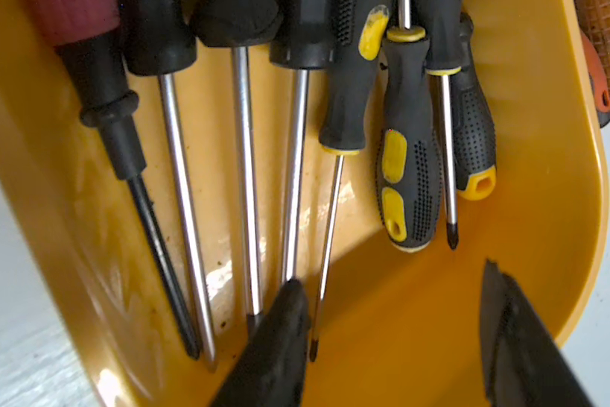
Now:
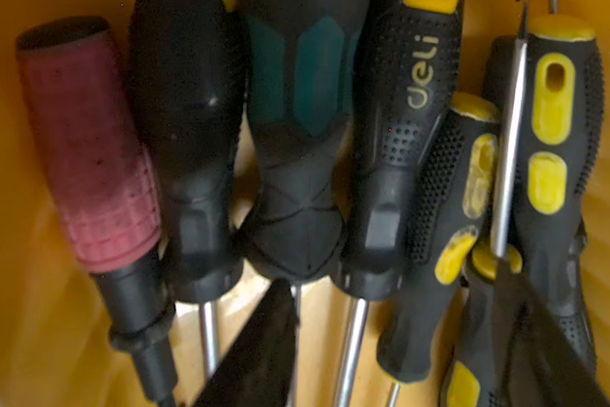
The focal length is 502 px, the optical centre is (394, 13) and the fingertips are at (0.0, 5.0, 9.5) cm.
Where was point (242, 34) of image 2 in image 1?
out of view
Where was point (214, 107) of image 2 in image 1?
out of view
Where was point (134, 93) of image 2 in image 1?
out of view
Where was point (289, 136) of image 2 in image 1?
out of view
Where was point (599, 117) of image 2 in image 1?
out of view
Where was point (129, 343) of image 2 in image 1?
[100, 115]
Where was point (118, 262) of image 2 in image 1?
[88, 31]
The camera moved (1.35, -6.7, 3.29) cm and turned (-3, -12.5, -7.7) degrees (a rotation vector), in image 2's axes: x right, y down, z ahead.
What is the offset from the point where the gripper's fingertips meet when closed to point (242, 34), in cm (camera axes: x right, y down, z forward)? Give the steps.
Same point in image 1: out of view, so can't triangulate
Depth ≈ 11.9 cm
Right of the camera = (x - centre x) × depth / focal length = (242 - 394) × 11.9 / 502 = -3.6 cm
Down from the camera = (y - centre y) × depth / focal length = (34 - 13) × 11.9 / 502 = 0.5 cm
Offset = (right, down, depth) - fingertips = (-3.6, 0.5, 11.9) - (0.0, 5.0, 9.5) = (-3.6, -4.5, 2.4) cm
Is that point where the fingertips would close? no
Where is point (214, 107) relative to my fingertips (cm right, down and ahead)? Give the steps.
Same point in image 1: out of view, so can't triangulate
Depth ≈ 11.6 cm
Right of the camera ≈ -4.2 cm
Down from the camera ≈ 2.0 cm
Offset = (right, down, depth) - fingertips = (-4.2, 2.0, 11.6) - (0.0, 5.0, 9.5) = (-4.2, -3.0, 2.1) cm
Is that point where the fingertips would close? no
